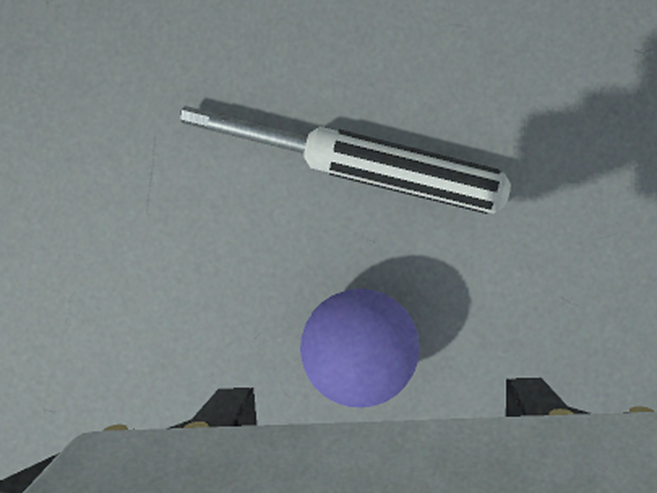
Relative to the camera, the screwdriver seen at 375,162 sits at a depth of 24.0 centimeters.
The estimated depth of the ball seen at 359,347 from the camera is 22.6 centimeters.
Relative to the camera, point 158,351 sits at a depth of 28.0 centimeters.
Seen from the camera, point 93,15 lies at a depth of 25.5 centimeters.
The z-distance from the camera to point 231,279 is 27.0 centimeters.
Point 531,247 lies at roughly 25.5 centimeters from the camera.
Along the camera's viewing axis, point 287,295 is 26.9 centimeters out.
